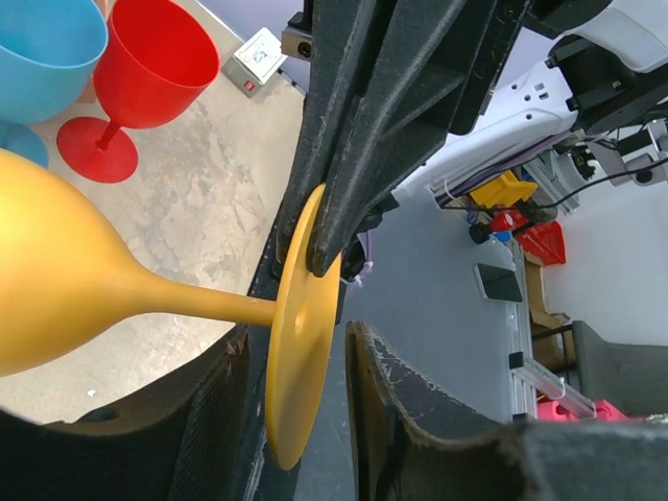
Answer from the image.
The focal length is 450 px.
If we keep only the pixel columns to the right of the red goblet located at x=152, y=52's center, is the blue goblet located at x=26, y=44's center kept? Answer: no
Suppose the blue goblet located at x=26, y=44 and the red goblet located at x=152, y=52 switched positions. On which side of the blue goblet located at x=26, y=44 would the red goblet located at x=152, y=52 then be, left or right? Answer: left
